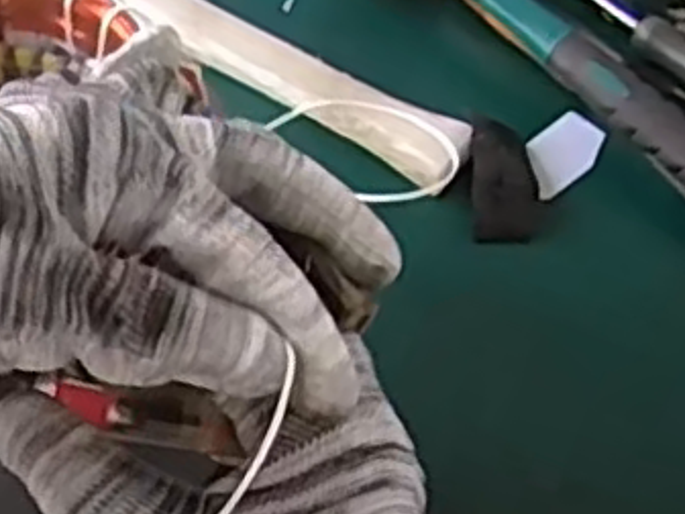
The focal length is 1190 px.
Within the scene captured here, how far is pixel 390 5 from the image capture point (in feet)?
2.05

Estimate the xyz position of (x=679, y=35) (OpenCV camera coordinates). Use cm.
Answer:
(16.8, -11.0, 58.7)

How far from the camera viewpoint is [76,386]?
0.950ft

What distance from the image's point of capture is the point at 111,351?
260mm

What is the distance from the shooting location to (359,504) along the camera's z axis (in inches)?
11.29

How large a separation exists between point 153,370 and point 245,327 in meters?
0.02

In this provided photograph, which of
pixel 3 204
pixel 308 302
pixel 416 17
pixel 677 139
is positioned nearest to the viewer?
pixel 3 204

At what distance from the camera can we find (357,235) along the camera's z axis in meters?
0.31

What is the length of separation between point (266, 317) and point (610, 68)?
336mm

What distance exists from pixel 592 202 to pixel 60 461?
0.33m

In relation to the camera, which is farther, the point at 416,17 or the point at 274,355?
the point at 416,17

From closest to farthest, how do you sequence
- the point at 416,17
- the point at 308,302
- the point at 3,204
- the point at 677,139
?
1. the point at 3,204
2. the point at 308,302
3. the point at 677,139
4. the point at 416,17

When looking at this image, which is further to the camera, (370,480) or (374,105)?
(374,105)

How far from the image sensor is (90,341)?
25.2 centimetres

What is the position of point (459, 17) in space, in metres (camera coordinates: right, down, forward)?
(0.061, -0.124, 0.614)

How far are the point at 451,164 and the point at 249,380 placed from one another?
0.28 meters

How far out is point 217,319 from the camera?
0.26 meters

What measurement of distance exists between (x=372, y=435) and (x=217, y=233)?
67mm

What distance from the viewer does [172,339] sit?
256 mm

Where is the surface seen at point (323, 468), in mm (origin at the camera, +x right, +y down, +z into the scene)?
(-5, 50, 283)

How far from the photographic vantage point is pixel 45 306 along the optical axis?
0.24 meters

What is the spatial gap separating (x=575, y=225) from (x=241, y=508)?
0.30 m

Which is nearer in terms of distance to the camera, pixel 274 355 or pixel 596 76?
pixel 274 355
